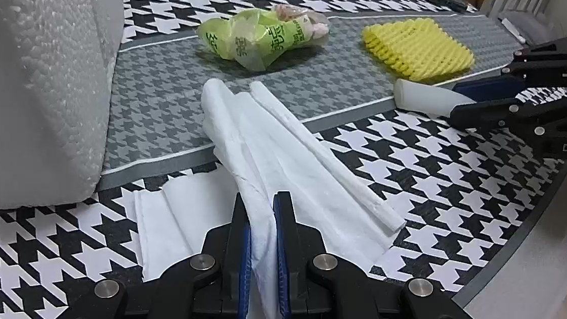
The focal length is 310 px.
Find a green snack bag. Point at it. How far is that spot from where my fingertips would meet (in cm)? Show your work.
Where the fingertips would meet: at (261, 202), depth ≈ 13.1 cm
Green snack bag: at (260, 38), depth ≈ 18.3 cm
Ahead = object depth - fingertip depth = 18.3 - 13.1 = 5.2 cm
Right of the fingertips ≈ -0.1 cm
Down from the fingertips ≈ -8.5 cm
Straight-line distance = √(ahead² + right² + down²) = √(5.2² + (-0.1)² + (-8.5)²) = 10.0 cm
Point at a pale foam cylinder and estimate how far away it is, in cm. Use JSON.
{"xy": [426, 96], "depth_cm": 19.2}
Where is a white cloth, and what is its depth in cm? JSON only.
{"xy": [285, 154], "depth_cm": 15.3}
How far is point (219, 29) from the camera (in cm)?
19.2
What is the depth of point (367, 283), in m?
0.067
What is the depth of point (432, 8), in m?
0.342
